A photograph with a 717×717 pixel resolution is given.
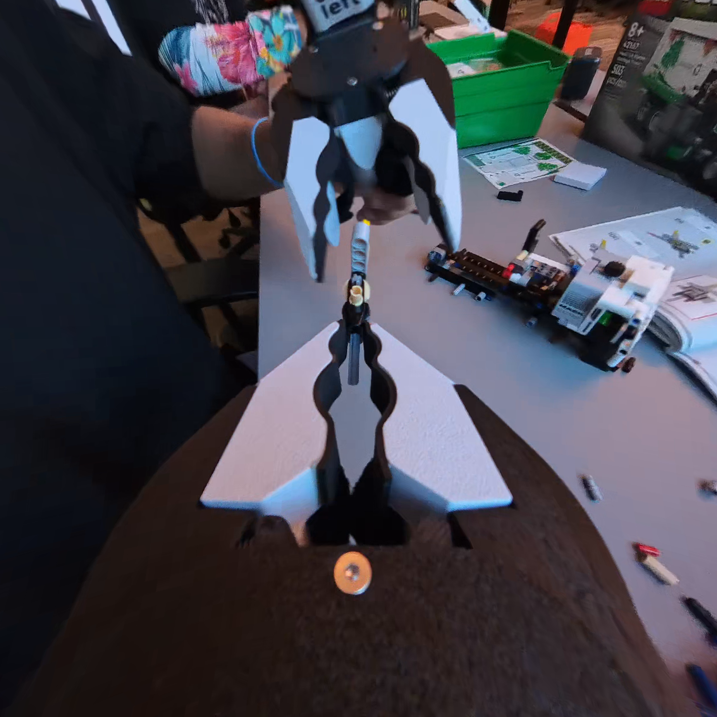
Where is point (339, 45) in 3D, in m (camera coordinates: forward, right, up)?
(0.188, -0.011, 0.188)

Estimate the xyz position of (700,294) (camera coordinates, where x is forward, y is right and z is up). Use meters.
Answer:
(0.284, 0.312, 0.058)

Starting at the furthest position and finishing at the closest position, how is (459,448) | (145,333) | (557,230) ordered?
(557,230)
(145,333)
(459,448)

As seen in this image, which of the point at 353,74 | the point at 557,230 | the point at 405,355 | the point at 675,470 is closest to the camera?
the point at 405,355

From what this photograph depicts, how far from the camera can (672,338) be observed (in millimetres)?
270

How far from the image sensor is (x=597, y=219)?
39.5 centimetres

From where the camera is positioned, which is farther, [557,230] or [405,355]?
[557,230]

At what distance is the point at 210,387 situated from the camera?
0.350 meters

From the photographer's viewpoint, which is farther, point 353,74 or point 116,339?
point 116,339

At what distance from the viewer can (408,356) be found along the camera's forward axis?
10.8 cm

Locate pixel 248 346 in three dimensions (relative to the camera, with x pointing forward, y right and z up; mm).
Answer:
(1146, -405, 41)

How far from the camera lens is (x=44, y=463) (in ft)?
0.666

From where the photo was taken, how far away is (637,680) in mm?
42

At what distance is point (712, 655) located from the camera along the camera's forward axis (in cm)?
17.1

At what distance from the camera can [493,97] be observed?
479 mm

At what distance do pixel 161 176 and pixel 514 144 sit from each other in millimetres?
540

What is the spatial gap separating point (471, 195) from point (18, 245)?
0.488 metres

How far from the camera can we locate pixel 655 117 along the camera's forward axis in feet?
1.380

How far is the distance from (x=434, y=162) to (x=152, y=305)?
10.59 inches

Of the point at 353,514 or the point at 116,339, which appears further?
the point at 116,339

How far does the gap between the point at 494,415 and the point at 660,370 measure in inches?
11.44

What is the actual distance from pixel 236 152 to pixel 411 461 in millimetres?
379

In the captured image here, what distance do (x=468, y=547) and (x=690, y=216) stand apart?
1.763 ft
